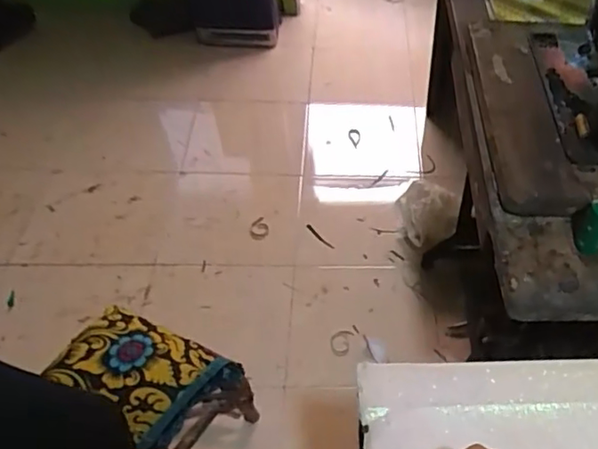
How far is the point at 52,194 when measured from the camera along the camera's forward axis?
1.96m

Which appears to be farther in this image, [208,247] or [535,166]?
[208,247]

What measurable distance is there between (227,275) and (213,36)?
1.21 metres

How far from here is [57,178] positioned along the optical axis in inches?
78.54

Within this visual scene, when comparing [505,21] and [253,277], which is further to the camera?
[253,277]

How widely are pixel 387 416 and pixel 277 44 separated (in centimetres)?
223.8

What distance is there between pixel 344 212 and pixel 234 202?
13.99 inches

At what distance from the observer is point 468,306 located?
1.56 m

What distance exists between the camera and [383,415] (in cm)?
59.6

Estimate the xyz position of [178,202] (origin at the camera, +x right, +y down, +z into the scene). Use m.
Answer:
(-0.369, -0.059, 1.979)

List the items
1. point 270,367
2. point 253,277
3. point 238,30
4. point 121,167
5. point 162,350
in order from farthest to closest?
point 238,30 > point 121,167 > point 253,277 > point 270,367 > point 162,350

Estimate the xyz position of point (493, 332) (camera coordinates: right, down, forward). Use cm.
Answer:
(36.6, 20.2, 103.6)

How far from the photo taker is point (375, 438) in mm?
594

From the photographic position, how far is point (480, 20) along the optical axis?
1.14 m

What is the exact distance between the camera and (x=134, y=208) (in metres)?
1.93

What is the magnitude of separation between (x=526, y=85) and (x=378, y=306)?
801mm

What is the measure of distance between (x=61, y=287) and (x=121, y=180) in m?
0.43

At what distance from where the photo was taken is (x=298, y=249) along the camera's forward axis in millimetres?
1805

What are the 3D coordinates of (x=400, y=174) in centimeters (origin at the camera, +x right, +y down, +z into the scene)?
(36.4, -17.6, 207.3)

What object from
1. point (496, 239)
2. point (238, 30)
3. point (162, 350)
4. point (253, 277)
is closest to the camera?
point (496, 239)

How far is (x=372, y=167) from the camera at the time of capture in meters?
2.12

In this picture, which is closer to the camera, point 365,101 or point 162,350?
point 162,350

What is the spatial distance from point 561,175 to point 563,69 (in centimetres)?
28.7
